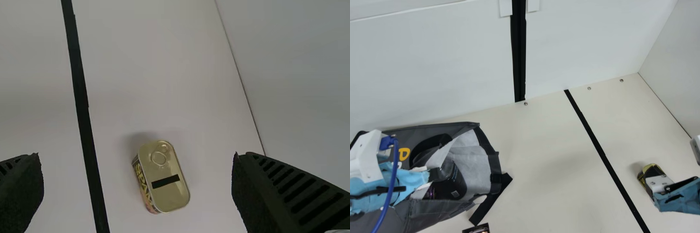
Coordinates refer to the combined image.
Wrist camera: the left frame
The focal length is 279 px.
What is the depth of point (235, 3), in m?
0.543
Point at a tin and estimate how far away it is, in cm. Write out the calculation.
Position in the image: (160, 177)
Endpoints: (148, 142), (171, 211)
Size in pixels = √((171 - 148)² + (211 - 142)²) = 73 px
Physical size ≈ 10.1 cm
Depth = focal length · physical size / size in pixels = 279 · 10.1 / 73 = 38.6 cm
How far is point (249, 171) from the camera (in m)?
0.100
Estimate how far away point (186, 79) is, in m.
0.510
